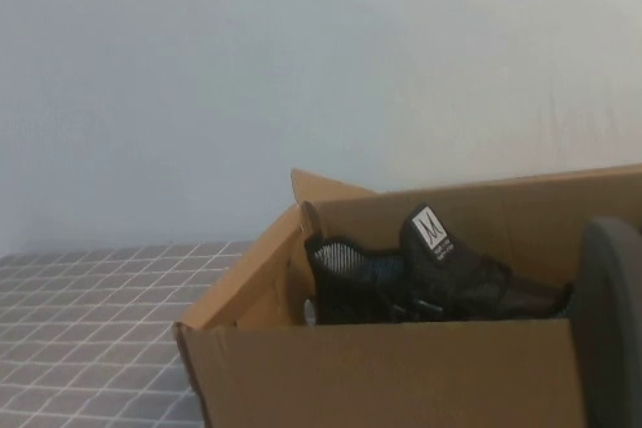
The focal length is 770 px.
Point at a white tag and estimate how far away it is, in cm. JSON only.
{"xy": [426, 221], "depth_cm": 60.1}
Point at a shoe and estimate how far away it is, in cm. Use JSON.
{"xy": [452, 282], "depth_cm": 59.5}
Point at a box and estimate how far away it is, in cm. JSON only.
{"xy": [269, 370], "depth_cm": 50.4}
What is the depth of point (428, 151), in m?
0.847
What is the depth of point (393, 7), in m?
0.804
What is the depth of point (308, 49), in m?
0.855
